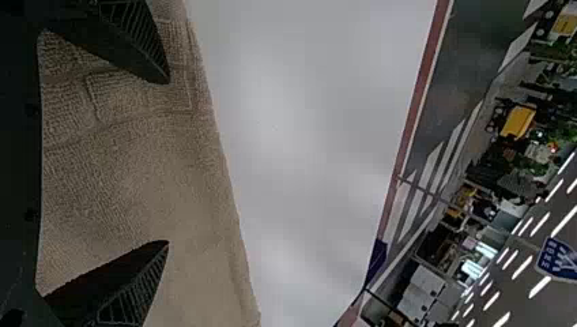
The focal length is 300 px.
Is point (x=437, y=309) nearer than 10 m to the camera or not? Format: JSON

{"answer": true}

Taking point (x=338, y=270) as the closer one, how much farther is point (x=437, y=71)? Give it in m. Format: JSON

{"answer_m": 2.35}

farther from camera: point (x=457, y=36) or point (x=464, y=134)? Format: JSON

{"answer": "point (x=464, y=134)"}

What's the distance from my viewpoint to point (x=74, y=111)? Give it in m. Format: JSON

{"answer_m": 0.15}

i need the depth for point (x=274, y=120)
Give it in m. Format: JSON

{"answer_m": 0.28}

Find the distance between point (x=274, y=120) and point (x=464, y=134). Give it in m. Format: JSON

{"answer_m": 6.30}

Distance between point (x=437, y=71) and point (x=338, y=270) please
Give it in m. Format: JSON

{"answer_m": 2.98}

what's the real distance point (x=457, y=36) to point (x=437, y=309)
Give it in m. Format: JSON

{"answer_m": 7.48}

